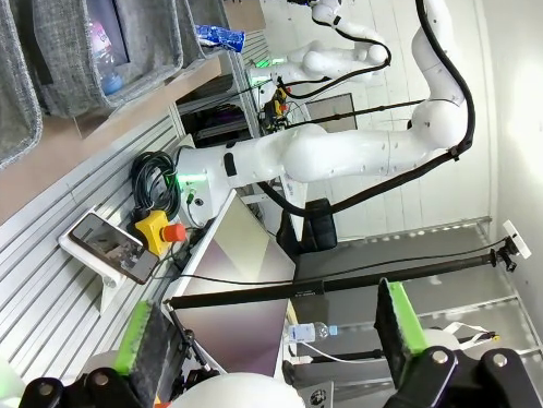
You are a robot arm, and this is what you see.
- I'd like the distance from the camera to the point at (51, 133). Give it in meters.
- 0.406m
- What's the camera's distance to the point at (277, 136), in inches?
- 37.9in
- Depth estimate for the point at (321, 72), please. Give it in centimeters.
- 201.1cm
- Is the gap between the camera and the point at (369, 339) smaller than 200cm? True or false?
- false
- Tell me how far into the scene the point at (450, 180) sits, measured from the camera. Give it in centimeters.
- 380.6cm
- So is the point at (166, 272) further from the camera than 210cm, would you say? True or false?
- false
